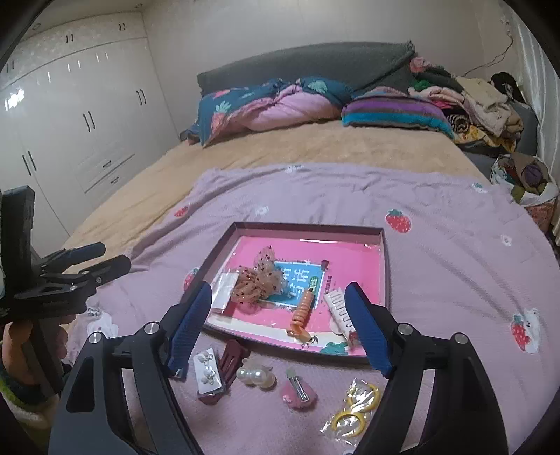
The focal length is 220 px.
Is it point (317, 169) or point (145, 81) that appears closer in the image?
point (317, 169)

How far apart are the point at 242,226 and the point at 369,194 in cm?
30.7

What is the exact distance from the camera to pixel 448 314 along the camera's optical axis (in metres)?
0.221

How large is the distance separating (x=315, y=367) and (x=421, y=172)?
0.606 meters

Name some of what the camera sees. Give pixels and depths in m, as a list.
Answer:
- shallow box (382, 265): 0.314 m
- lilac blanket (455, 280): 0.254 m

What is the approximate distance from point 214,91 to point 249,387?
2402mm

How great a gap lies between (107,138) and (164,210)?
193.1 centimetres

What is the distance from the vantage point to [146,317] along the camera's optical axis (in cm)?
33.0

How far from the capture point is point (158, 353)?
2.47 inches

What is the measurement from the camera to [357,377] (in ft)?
0.674

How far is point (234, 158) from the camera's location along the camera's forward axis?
925 millimetres

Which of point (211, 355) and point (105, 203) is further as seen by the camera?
point (105, 203)

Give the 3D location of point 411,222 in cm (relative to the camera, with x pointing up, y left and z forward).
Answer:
(1.6, -27.6, 38.2)

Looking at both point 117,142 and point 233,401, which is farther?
point 117,142

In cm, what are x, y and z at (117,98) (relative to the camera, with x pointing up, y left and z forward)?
(149.0, 181.4, 156.4)

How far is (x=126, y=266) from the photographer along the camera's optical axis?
0.519ft

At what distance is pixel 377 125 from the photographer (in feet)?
3.063

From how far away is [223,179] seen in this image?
0.685 m
